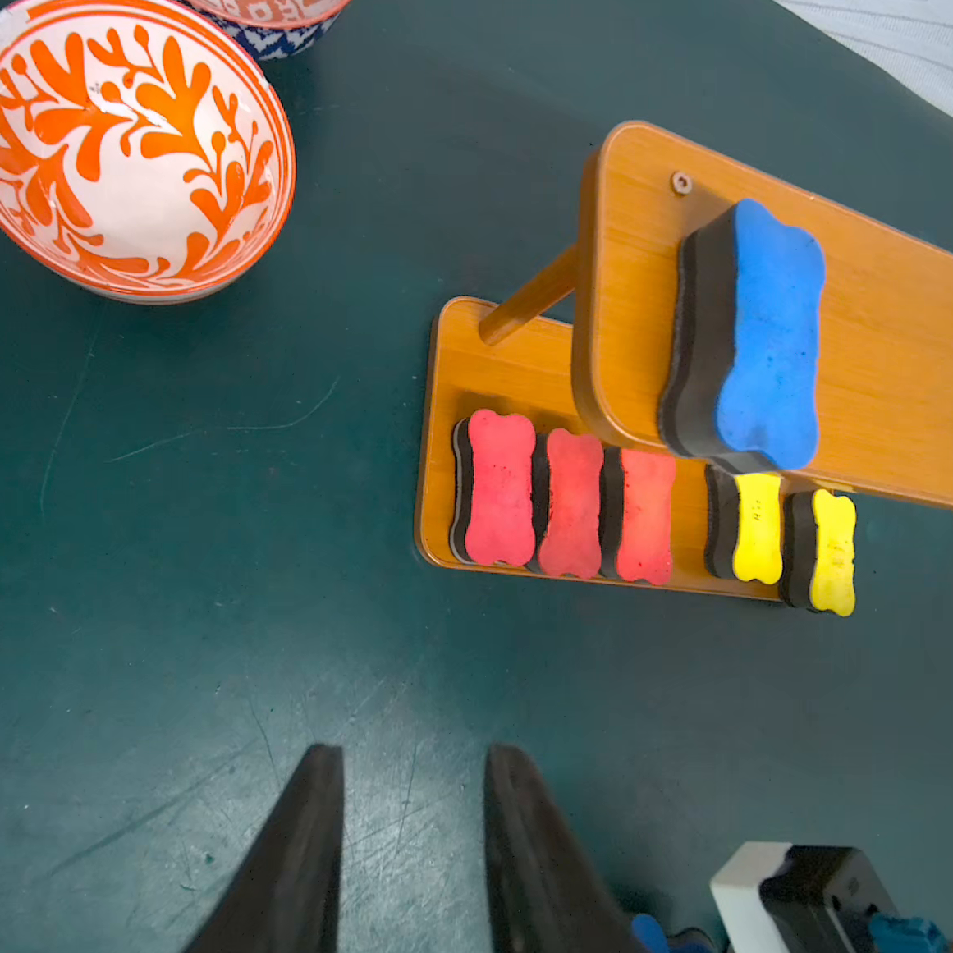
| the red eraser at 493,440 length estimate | 6.9 cm. |
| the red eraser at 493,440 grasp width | 3.5 cm. |
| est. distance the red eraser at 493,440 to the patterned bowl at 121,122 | 20.9 cm. |
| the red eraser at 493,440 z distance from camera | 27.2 cm. |
